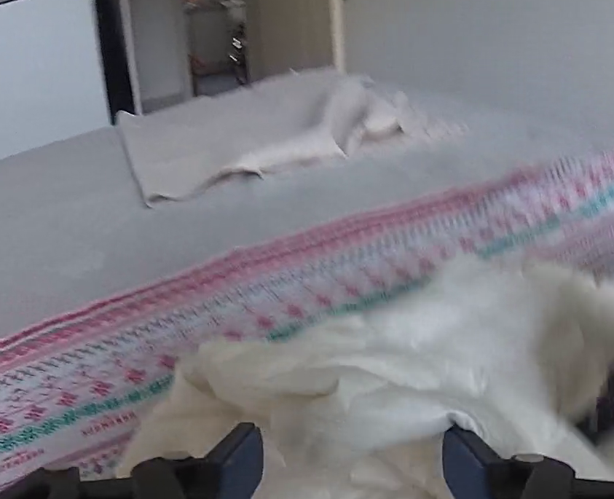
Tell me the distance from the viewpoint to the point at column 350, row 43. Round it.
About 2.1 meters.
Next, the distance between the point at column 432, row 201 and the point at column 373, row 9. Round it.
About 1.6 meters.
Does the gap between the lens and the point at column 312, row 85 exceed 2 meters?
No.
